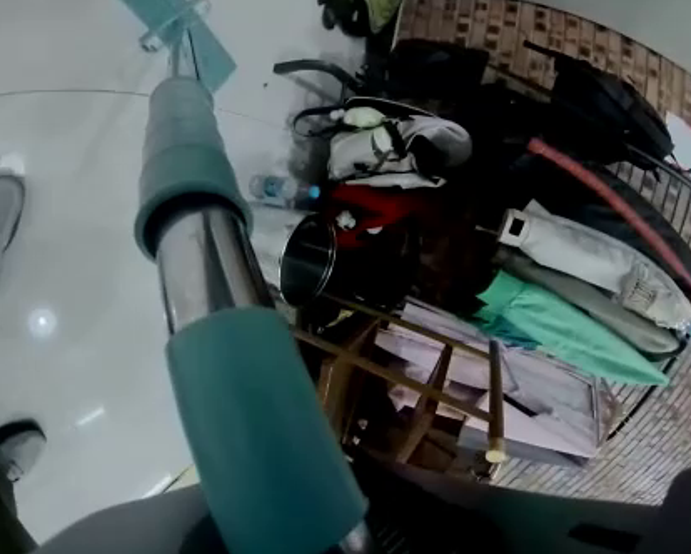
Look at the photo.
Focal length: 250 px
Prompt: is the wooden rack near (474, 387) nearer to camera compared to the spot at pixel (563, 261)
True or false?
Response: false

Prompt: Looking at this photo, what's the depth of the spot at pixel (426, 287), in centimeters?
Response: 106.8 cm

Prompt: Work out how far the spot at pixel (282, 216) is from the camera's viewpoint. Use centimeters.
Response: 56.7 cm

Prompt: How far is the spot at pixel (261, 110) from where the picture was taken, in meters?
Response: 0.660 m

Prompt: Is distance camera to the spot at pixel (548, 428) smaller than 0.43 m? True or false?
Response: false

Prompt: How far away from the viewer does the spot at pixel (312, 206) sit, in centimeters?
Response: 78.7 cm

